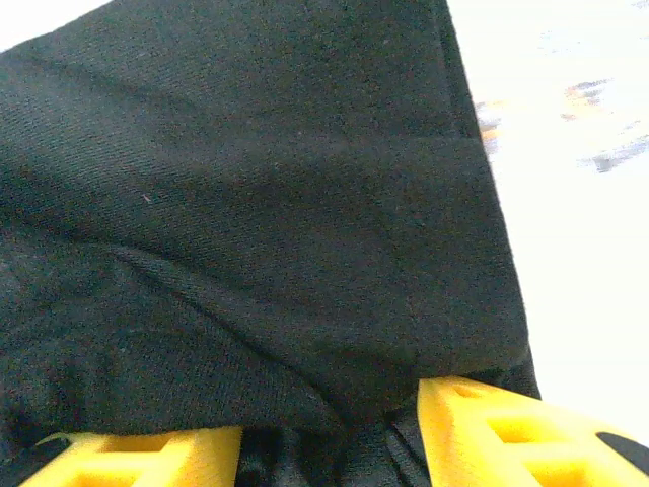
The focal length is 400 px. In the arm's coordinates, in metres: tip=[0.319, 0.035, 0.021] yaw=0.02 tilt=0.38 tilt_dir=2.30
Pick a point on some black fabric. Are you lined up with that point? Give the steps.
Black fabric: at (254, 203)
Spot straight below the gripper: (330, 393)
Offset right in the image ~ -0.009 m
Offset up in the image ~ 0.046 m
Image right, in the arm's axes = (cos(yaw), sin(yaw)) = (cos(0.02), sin(0.02)) = (1.000, 0.020)
Image up, in the arm's axes = (-sin(yaw), cos(yaw)) = (-0.020, 1.000)
Move = offset right * image right + offset up * image up = -0.009 * (1.000, 0.020) + 0.046 * (-0.020, 1.000) = (-0.010, 0.046) m
Goal = tip + move = (0.319, 0.035) + (-0.010, 0.046) = (0.309, 0.081) m
Distance to move = sqrt((-0.010)**2 + 0.046**2) = 0.047 m
Lined up (within 0.02 m)? 0.047 >= 0.02, so no
